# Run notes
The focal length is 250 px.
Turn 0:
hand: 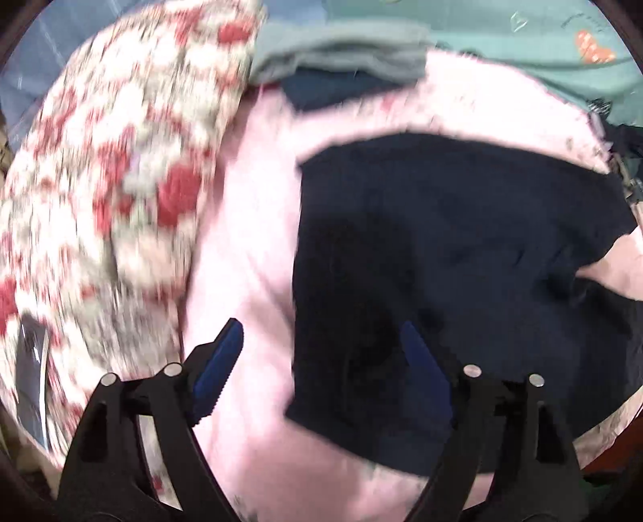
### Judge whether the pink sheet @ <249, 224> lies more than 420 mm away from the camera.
No.

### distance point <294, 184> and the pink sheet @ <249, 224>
75 mm or so.

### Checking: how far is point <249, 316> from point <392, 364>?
Best guess: 148 mm.

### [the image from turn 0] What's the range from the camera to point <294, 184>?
Roughly 300 mm.

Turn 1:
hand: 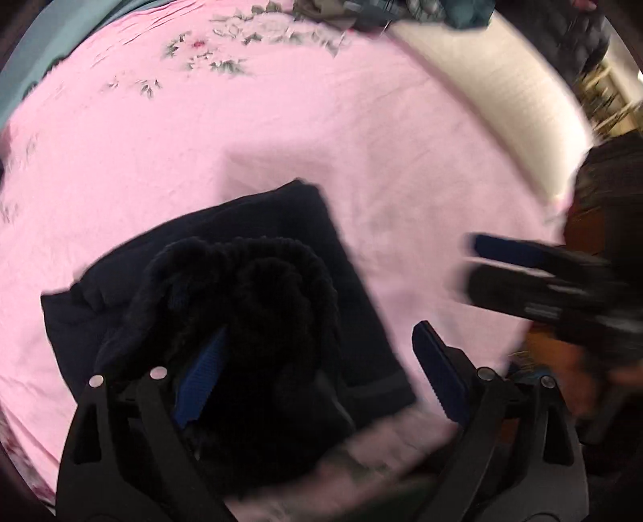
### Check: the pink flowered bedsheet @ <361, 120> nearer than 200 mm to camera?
No.

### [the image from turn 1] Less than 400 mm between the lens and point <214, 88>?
Yes.

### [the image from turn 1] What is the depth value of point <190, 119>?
Its depth is about 248 mm.

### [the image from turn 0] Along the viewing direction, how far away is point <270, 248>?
Close to 274 mm.

